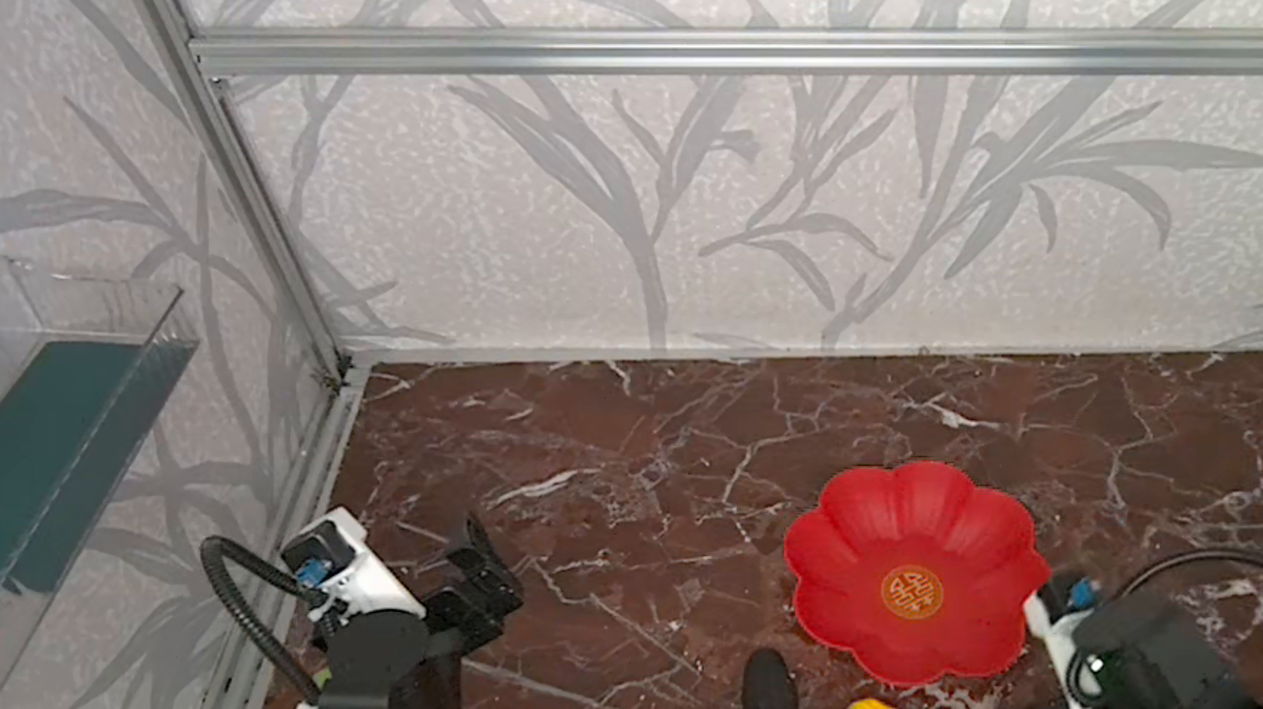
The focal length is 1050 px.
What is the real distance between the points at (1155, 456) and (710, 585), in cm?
51.0
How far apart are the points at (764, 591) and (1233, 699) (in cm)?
51.7
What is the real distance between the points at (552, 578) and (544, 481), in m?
0.126
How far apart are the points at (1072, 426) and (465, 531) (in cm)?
70.1
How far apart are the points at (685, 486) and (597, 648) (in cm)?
20.5
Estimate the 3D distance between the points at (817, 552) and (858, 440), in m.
0.170
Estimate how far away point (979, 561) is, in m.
1.056
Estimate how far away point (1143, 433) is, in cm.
117.3
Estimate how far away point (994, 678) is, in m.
0.978
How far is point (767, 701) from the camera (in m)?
0.913
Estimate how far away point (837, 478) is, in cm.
107.1
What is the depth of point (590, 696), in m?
0.964
